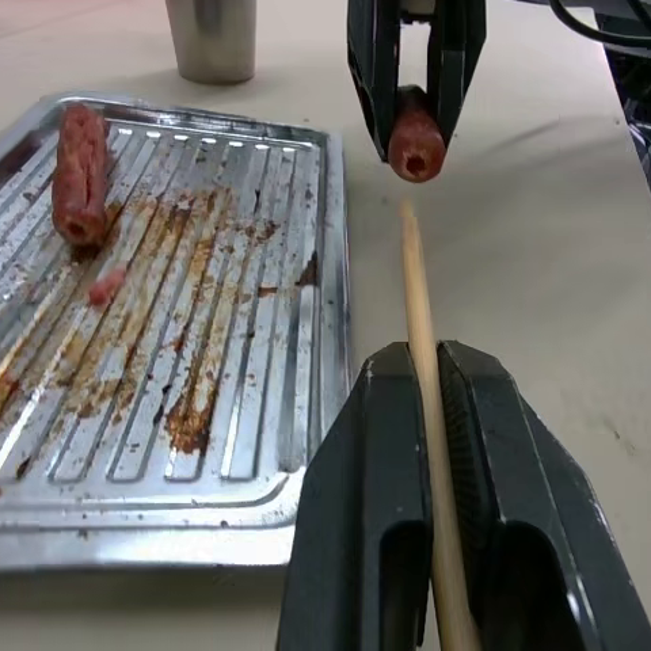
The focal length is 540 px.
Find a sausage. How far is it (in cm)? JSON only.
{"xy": [417, 143], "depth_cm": 15.2}
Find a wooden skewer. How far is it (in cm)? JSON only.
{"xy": [417, 292], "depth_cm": 12.9}
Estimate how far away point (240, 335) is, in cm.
16.9
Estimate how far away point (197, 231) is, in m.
0.210
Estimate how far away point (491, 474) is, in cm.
6.3
